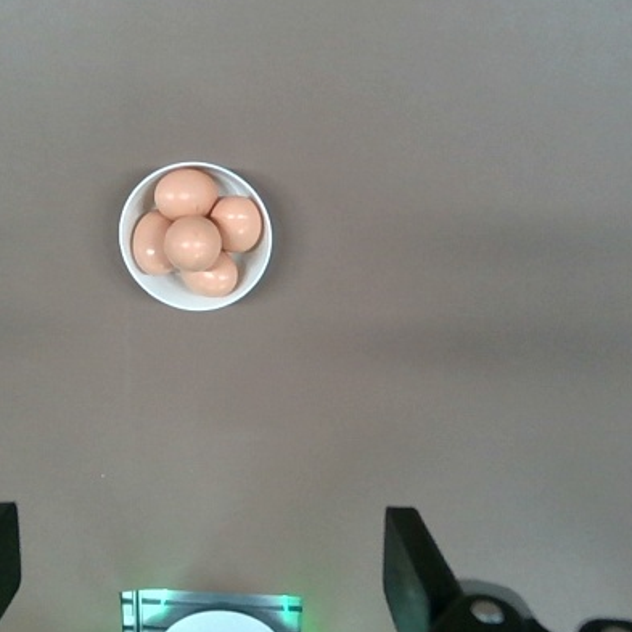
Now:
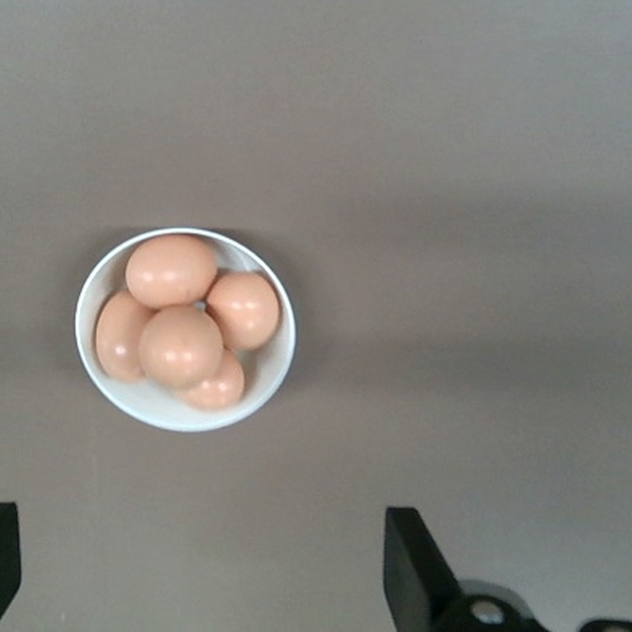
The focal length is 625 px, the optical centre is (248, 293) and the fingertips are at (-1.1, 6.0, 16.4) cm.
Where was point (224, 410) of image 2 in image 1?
[222, 296]
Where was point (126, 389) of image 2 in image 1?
[153, 282]
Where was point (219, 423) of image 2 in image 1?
[218, 306]
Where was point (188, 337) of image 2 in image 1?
[197, 231]
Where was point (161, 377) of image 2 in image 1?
[179, 262]
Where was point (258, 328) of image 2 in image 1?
[246, 234]
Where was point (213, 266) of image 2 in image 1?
[215, 193]
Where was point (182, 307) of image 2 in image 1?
[193, 216]
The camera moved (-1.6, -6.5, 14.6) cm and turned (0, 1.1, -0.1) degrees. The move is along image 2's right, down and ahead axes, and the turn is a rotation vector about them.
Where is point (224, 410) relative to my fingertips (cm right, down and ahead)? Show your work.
In image 1: (222, 296)
Lens distortion: small
With the camera's turn undone = (222, 296) rotated by (0, -1.1, 0.1) degrees = (210, 296)
Disparity in y = 296 - 410 = -114 px
Pixels from centre = 296 - 293 = 3 px
Depth = (focal length × move down - pixels from centre × move ahead) / disparity = (625 × (-6.5) - 3 × 14.6) / (-114) = (-4062.5 - 43.8) / (-114) = -4106.3 / (-114) = 36.0 cm
Right of the camera = (x - centre x) × depth / focal length = (224 - 248) × 36.0 / 625 = -1.4 cm
Down from the camera = (y - centre y) × depth / focal length = (410 - 293) × 36.0 / 625 = 6.7 cm
From the fingertips = (right, down, depth) - fingertips = (-1.4, 6.7, 36.0) - (-1.1, 6.0, 16.4) = (-0.3, 0.7, 19.6) cm
Between the fingers? no
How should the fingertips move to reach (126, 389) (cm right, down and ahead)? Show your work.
In image 1: (153, 282)
Lens distortion: small
With the camera's turn undone = (153, 282) rotated by (0, -1.1, 0.1) degrees = (141, 282)
Disparity in y = 282 - 389 = -107 px
Pixels from centre = 282 - 293 = -11 px
Depth = (focal length × move down - pixels from centre × move ahead) / disparity = (625 × (-6.5) - (-11) × 14.6) / (-107) = (-4062.5 - (-160.6)) / (-107) = -3901.9 / (-107) = 36.5 cm
Right of the camera = (x - centre x) × depth / focal length = (126 - 248) × 36.5 / 625 = -7.1 cm
Down from the camera = (y - centre y) × depth / focal length = (389 - 293) × 36.5 / 625 = 5.6 cm
From the fingertips = (right, down, depth) - fingertips = (-7.1, 5.6, 36.5) - (-1.1, 6.0, 16.4) = (-6.0, -0.4, 20.1) cm
Between the fingers? no
